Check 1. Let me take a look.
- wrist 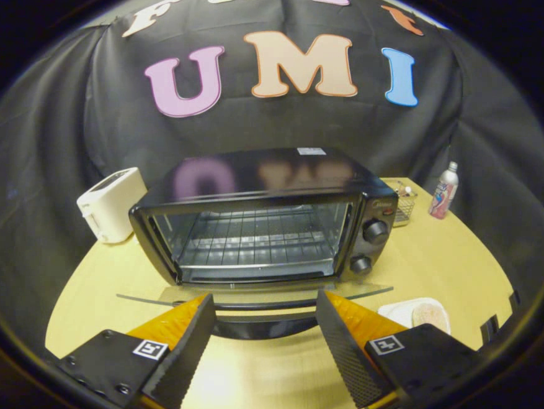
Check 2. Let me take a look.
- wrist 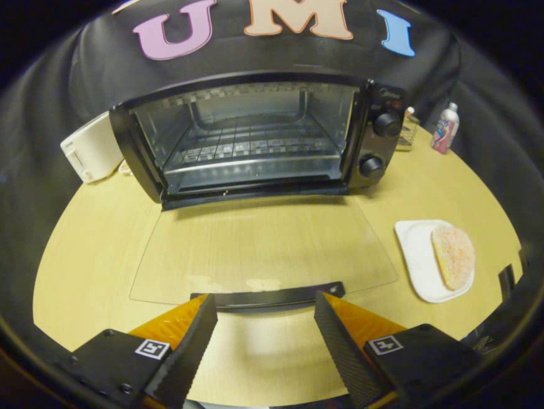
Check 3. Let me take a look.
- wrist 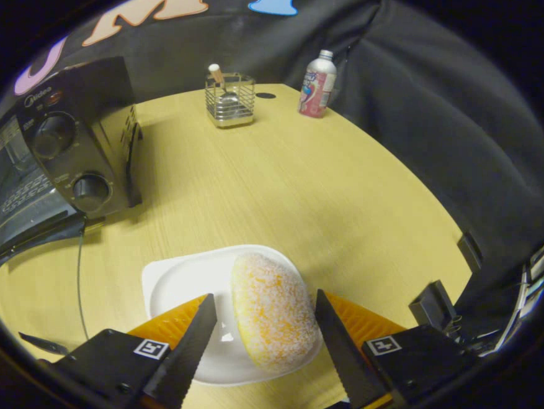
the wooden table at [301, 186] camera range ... 26.8 centimeters
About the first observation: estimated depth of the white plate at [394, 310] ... 24.3 centimeters
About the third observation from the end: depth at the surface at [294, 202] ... 21.1 centimeters
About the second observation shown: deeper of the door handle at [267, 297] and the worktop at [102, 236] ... the worktop
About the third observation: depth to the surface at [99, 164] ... 12.7 centimeters
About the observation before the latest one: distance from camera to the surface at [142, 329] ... 7.2 centimeters
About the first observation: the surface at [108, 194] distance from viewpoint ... 37.0 centimeters
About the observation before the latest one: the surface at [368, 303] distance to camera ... 18.2 centimeters
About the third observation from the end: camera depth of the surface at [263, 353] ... 20.4 centimeters
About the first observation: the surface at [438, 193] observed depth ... 45.2 centimeters
